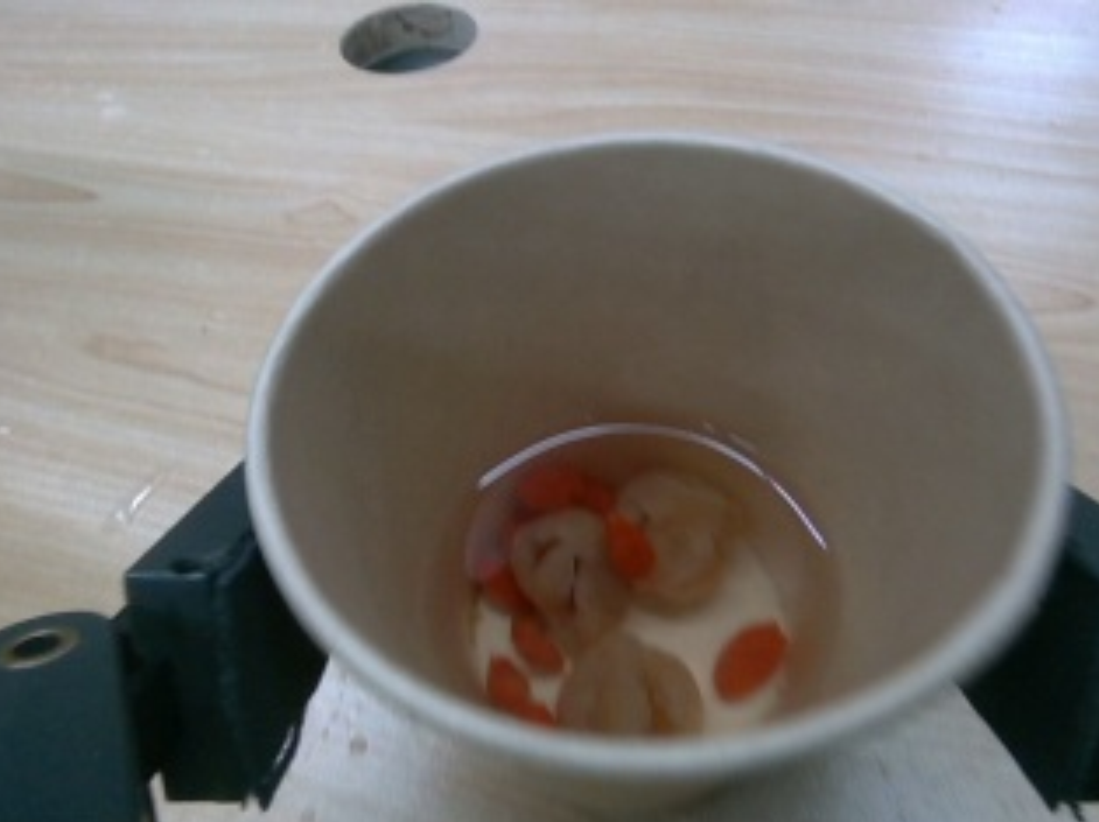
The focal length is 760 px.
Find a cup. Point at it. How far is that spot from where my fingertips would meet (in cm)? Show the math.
Where the fingertips would meet: pixel (617, 463), depth ~ 11.2 cm
Cup: pixel (680, 281), depth ~ 9.9 cm
Forward = object depth - fingertip depth = 9.9 - 11.2 = -1.3 cm
Right of the fingertips ~ 0.7 cm
Down from the fingertips ~ -2.4 cm
Total distance = sqrt(forward**2 + right**2 + down**2) = sqrt((-1.3)**2 + 0.7**2 + (-2.4)**2) = 2.8 cm
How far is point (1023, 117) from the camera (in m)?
0.227
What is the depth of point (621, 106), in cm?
24.1
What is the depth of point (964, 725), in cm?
12.9
